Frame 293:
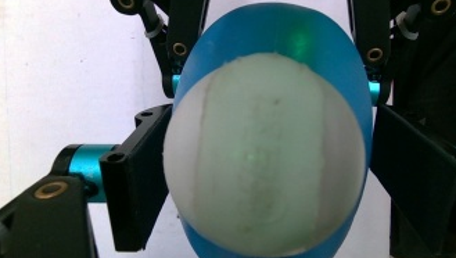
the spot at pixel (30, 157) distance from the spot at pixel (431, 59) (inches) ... 20
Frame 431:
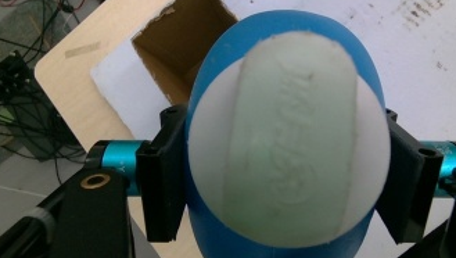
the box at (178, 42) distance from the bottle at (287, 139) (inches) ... 13
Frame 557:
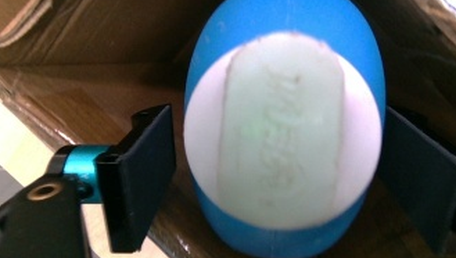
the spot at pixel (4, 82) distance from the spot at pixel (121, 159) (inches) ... 2
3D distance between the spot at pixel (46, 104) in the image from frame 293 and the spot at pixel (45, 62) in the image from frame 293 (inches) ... 2
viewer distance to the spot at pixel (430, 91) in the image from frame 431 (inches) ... 15
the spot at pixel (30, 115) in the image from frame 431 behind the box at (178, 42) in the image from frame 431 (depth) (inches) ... 32
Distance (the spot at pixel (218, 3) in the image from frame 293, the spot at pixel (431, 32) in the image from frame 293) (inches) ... 10
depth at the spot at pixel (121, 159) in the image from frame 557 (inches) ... 3
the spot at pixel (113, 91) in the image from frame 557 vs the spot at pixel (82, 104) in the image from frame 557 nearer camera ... spot at pixel (82, 104) in the image from frame 557
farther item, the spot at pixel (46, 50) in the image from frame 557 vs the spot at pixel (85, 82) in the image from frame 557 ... spot at pixel (85, 82) in the image from frame 557
